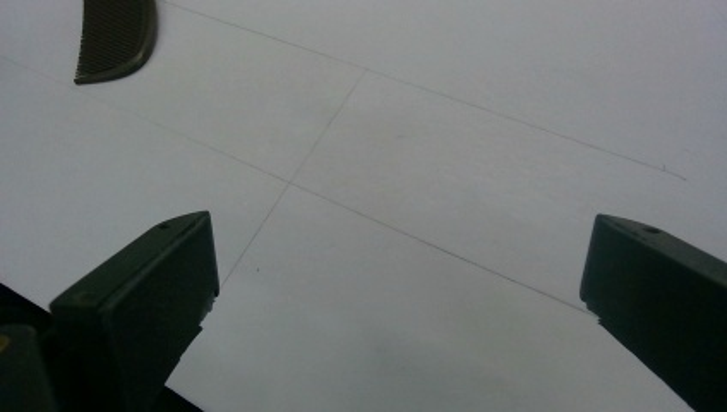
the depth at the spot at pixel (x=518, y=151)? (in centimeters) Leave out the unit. 20.7
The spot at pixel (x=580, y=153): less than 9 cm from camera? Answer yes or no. No.
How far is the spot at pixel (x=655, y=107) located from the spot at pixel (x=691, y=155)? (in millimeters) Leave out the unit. 35
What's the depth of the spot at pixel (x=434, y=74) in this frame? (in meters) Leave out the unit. 0.234
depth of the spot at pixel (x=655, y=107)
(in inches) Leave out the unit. 8.6
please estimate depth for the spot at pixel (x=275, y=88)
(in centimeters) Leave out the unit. 23.2
